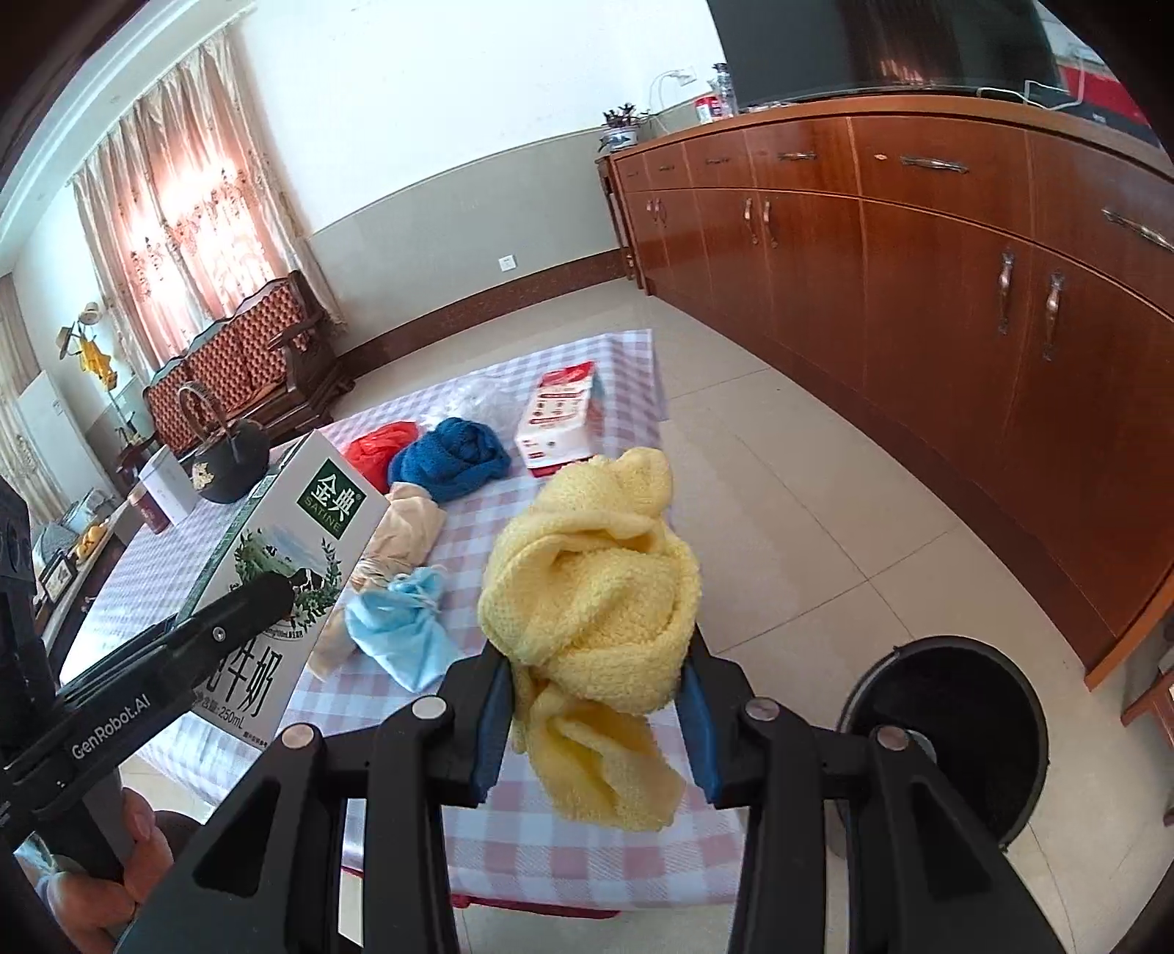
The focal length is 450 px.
After spinning the image half a turn, is the light blue face mask on the right-hand side?
[A] no
[B] yes

B

To set a sponge in the opposite half of the image from the light blue face mask, should the robot put it in the left or right half?
[A] left
[B] right

B

